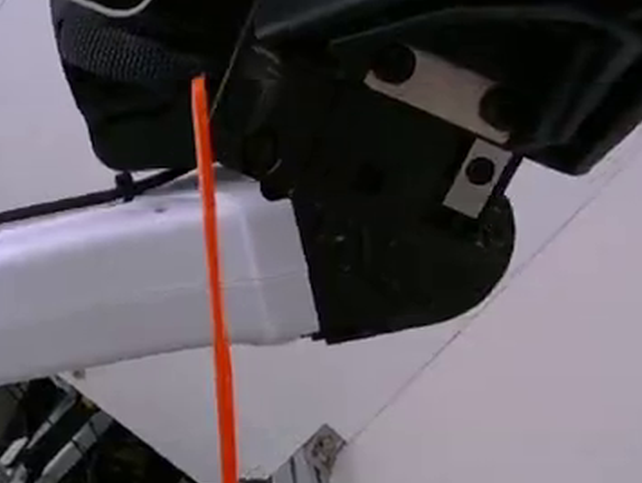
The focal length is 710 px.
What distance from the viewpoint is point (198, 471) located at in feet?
2.71

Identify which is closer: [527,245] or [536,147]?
[536,147]

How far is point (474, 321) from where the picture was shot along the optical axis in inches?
32.06

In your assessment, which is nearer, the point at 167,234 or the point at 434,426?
the point at 167,234

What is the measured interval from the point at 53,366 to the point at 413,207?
0.495 feet

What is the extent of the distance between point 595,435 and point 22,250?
1.583 ft

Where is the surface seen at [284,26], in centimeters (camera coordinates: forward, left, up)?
(11.6, 0.6, 3.5)

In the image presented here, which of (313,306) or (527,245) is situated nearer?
(313,306)

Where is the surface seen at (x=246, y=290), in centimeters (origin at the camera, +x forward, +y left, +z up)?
(22.7, 2.4, -1.6)

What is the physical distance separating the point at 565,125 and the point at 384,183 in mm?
41

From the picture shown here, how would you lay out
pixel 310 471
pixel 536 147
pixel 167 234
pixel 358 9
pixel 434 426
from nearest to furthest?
pixel 358 9, pixel 536 147, pixel 167 234, pixel 434 426, pixel 310 471

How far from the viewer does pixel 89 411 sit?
1.79 metres

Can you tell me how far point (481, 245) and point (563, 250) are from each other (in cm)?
66.0

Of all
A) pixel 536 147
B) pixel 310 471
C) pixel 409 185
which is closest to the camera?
pixel 536 147

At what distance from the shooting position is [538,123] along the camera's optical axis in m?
0.12

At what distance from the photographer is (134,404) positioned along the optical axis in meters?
0.80

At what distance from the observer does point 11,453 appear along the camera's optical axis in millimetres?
1715

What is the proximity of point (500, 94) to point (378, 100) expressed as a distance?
0.076 feet

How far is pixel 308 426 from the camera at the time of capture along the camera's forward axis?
0.83 meters

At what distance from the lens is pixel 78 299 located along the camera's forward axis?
23.3 cm

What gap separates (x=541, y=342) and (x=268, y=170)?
2.015 feet

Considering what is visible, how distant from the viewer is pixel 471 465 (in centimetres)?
65.2

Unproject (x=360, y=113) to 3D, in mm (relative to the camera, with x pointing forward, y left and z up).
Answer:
(140, -7, 25)
